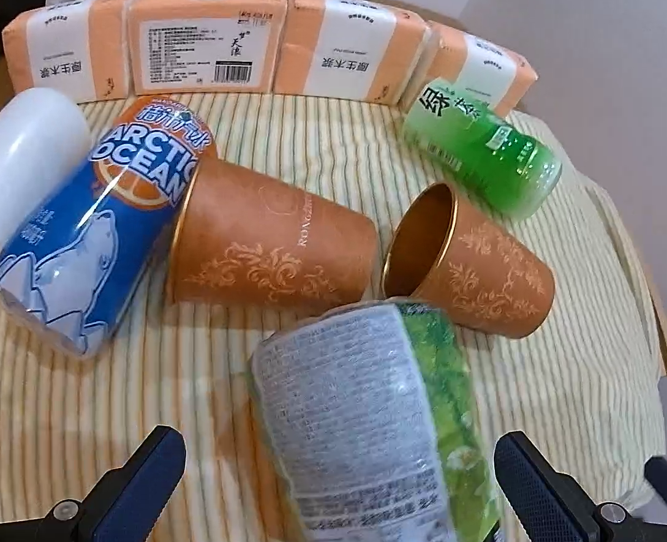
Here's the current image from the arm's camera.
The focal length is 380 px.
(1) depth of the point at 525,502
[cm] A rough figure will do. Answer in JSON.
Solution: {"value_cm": 8}
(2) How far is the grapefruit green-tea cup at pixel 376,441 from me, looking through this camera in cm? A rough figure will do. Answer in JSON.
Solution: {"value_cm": 10}
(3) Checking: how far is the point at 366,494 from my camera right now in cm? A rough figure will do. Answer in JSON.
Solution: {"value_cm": 10}
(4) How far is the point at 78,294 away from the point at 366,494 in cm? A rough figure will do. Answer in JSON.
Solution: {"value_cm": 12}
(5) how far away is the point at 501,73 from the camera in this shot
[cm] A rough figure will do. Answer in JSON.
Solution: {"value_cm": 28}
